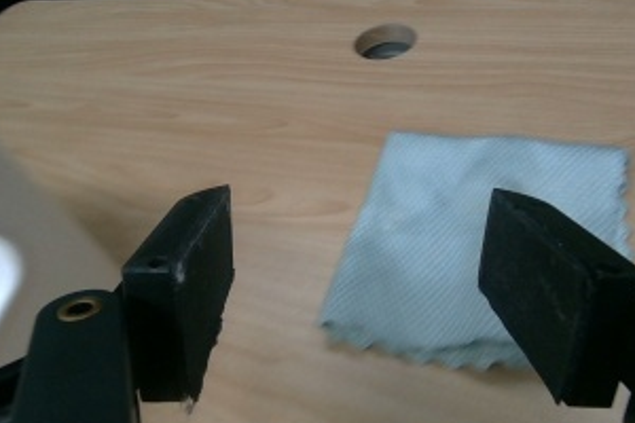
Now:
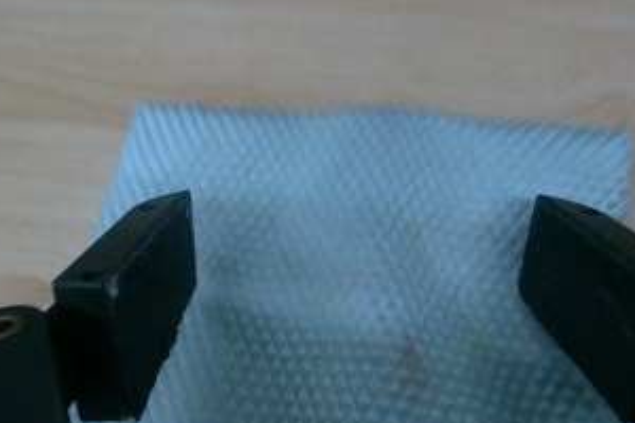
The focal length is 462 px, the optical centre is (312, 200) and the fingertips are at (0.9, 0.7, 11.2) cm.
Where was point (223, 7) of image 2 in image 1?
[422, 92]
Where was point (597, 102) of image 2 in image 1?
[623, 139]
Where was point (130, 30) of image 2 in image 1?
[374, 102]
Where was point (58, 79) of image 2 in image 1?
[341, 123]
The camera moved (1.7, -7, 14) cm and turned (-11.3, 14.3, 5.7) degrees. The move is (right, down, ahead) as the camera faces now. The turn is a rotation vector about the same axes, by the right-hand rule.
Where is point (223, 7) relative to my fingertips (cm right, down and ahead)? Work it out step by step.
Match in image 1: (422, 92)
Lens distortion: small
Corrected for the turn = (422, 92) rotated by (11.3, -14.3, -5.7) degrees = (292, -12)
Parallax in x = 292 − 223 = 69 px
Pixels from centre = 292 − 312 = -20 px
Depth = (focal length × move right − pixels from centre × move ahead) / parallax = (462 × 1.7 − (-20) × 14) / 69 = (785.4 − (-280)) / 69 = 1065.4 / 69 = 15.4 cm
Right of the camera = (x − centre x) × depth / focal length = (223 − 312) × 15.4 / 462 = -3.0 cm
Down from the camera = (y − centre y) × depth / focal length = (7 − 200) × 15.4 / 462 = -6.4 cm
Offset = (right, down, depth) − fingertips = (-3.0, -6.4, 15.4) − (0.9, 0.7, 11.2) = (-3.9, -7.1, 4.2) cm
Between the fingers? no
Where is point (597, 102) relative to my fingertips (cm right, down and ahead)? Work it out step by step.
Match in image 1: (623, 139)
Lens distortion: small
Corrected for the turn = (623, 139) rotated by (11.3, -14.3, -5.7) degrees = (476, 32)
Parallax in x = 476 − 597 = -121 px
Pixels from centre = 476 − 312 = 164 px
Depth = (focal length × move right − pixels from centre × move ahead) / parallax = (462 × 1.7 − 164 × 14) / (-121) = (785.4 − 2296) / (-121) = -1510.6 / (-121) = 12.5 cm
Right of the camera = (x − centre x) × depth / focal length = (597 − 312) × 12.5 / 462 = 7.7 cm
Down from the camera = (y − centre y) × depth / focal length = (102 − 200) × 12.5 / 462 = -2.7 cm
Offset = (right, down, depth) − fingertips = (7.7, -2.7, 12.5) − (0.9, 0.7, 11.2) = (6.8, -3.4, 1.3) cm
Between the fingers? no
